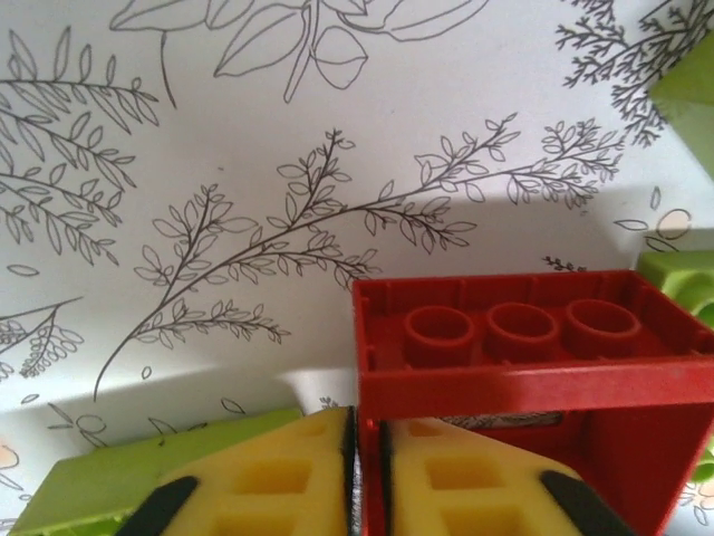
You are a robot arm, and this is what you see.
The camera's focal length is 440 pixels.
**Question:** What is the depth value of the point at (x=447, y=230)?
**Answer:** Approx. 91 millimetres

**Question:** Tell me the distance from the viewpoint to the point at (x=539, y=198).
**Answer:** Approx. 89 millimetres

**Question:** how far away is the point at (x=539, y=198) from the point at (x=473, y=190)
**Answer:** Approx. 14 millimetres

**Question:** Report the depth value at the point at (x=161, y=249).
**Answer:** Approx. 89 millimetres

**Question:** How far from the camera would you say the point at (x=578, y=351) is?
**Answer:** Approx. 82 millimetres

